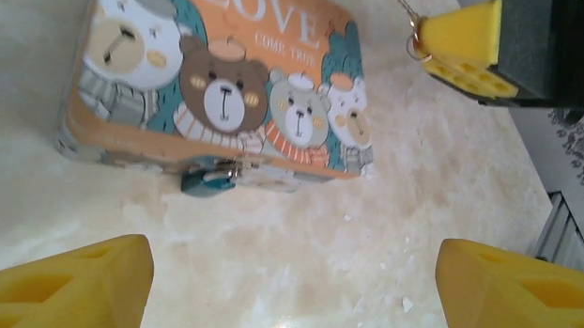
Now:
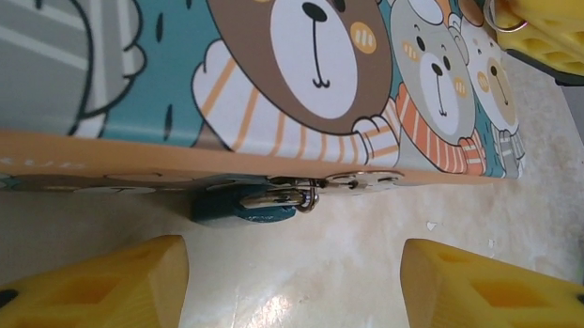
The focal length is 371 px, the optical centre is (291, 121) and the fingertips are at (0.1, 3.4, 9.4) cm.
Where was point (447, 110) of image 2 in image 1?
[302, 133]
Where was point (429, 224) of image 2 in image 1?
[346, 216]
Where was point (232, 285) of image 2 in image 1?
[195, 226]
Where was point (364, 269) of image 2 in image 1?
[286, 234]
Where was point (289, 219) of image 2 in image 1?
[231, 191]
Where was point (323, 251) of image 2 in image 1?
[257, 218]
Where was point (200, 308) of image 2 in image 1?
[175, 234]
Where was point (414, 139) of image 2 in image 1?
[273, 143]
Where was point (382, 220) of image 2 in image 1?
[305, 207]
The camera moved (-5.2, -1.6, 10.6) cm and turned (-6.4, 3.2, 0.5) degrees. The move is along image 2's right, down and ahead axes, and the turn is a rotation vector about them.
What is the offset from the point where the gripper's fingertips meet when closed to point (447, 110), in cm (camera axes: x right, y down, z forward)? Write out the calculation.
In image 1: (302, 133)
Lens distortion: small
Without the rotation = (302, 133) rotated by (6.4, -3.2, -0.5) degrees = (281, 91)
Shift in x = 281 - 447 = -166 px
Pixels from centre = 281 - 291 = -10 px
Depth = (focal length * move right - pixels from centre * move ahead) / shift = (371 * (-5.2) - (-10) * 10.6) / (-166) = (-1929.2 - (-106)) / (-166) = -1823.2 / (-166) = 11.0 cm
Right of the camera = (x - centre x) * depth / focal length = (447 - 291) * 11.0 / 371 = 4.6 cm
Down from the camera = (y - centre y) * depth / focal length = (110 - 121) * 11.0 / 371 = -0.3 cm
Offset = (right, down, depth) - fingertips = (4.6, -0.3, 11.0) - (0.1, 3.4, 9.4) = (4.5, -3.7, 1.6) cm
Between the fingers? no
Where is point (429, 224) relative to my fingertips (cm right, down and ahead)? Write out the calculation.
In image 1: (346, 216)
Lens distortion: small
Without the rotation = (346, 216) rotated by (6.4, -3.2, -0.5) degrees = (325, 172)
Shift in x = 325 - 429 = -104 px
Pixels from centre = 325 - 291 = 34 px
Depth = (focal length * move right - pixels from centre * move ahead) / shift = (371 * (-5.2) - 34 * 10.6) / (-104) = (-1929.2 - 360.4) / (-104) = -2289.6 / (-104) = 22.0 cm
Right of the camera = (x - centre x) * depth / focal length = (429 - 291) * 22.0 / 371 = 8.2 cm
Down from the camera = (y - centre y) * depth / focal length = (224 - 121) * 22.0 / 371 = 6.1 cm
Offset = (right, down, depth) - fingertips = (8.2, 6.1, 22.0) - (0.1, 3.4, 9.4) = (8.1, 2.7, 12.6) cm
Between the fingers? no
